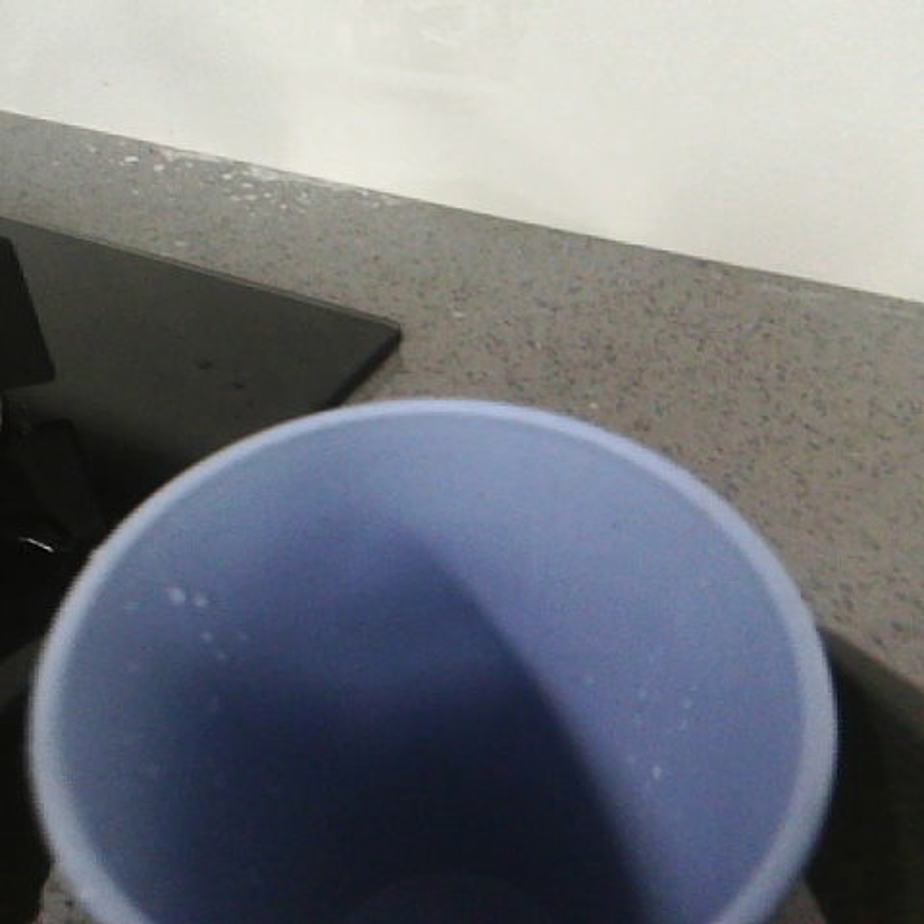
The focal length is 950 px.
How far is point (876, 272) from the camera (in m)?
0.344
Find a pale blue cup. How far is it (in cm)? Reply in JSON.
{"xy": [445, 663], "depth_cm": 14.3}
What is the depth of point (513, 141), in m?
0.385
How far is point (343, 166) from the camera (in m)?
0.435
